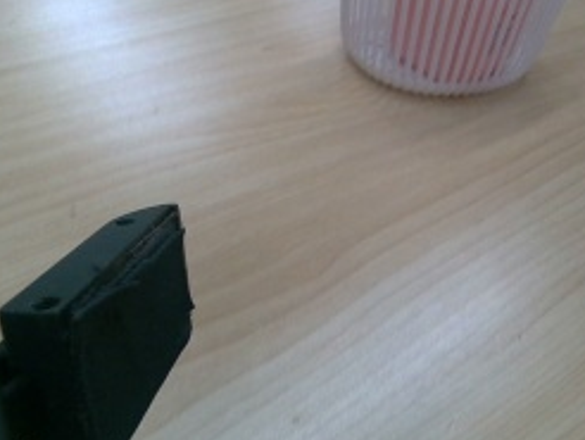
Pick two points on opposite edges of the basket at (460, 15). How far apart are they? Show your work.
True size ≈ 12.0 cm
Edges: (341, 24), (550, 24)
Size in the image = 550 - 341 = 209 px
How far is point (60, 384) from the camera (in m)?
0.067
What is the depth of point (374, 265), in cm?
22.8
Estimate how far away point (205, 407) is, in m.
0.182
